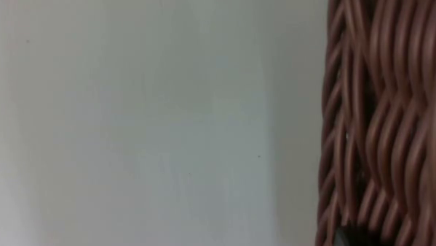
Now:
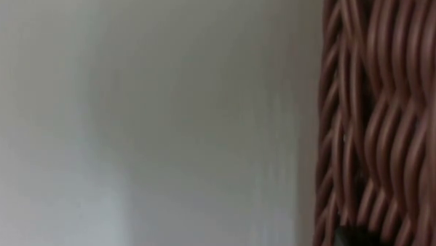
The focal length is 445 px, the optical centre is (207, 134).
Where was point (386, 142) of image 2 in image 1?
moved
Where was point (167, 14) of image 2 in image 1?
out of view
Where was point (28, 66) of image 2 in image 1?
out of view
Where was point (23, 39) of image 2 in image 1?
out of view
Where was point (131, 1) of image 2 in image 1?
out of view
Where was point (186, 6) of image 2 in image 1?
out of view
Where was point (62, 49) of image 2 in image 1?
out of view
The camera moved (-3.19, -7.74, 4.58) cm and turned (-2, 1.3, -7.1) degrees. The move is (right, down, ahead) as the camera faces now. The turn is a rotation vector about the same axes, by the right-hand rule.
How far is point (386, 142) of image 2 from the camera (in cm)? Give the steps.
Same point in image 1: it moved, so can't triangulate
Depth by eye ≈ 11.7 cm
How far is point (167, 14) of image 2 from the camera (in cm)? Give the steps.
Same point in image 1: out of view, so can't triangulate
Depth by eye ≈ 14.7 cm
